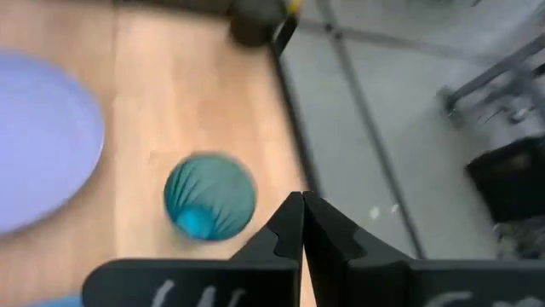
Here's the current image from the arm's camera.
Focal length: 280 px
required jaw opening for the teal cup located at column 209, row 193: 0.086 m
